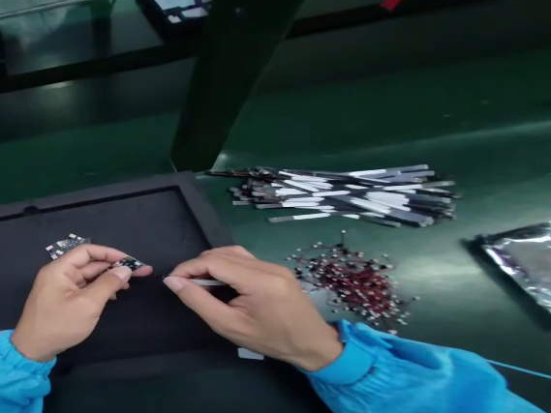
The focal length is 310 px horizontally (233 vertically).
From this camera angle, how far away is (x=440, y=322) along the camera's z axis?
42.6 centimetres

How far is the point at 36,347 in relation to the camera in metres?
0.172

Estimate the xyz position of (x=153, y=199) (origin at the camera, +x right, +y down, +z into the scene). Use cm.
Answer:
(-12.3, -1.5, 38.1)

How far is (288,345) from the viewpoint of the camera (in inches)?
10.10

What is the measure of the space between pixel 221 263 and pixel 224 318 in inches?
2.06

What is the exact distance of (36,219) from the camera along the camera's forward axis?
0.308 meters

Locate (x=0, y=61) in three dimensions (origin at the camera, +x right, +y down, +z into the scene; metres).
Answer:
(-0.451, -0.394, 0.454)

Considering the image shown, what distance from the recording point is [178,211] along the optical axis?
386 millimetres

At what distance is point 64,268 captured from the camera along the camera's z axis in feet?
0.691

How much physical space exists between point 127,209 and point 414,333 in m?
0.310

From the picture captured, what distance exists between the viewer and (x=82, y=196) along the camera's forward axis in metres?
0.332

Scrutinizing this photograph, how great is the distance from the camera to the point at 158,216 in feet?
1.224

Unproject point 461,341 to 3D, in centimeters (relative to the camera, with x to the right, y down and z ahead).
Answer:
(14.6, 16.5, 42.0)

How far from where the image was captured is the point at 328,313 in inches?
15.41
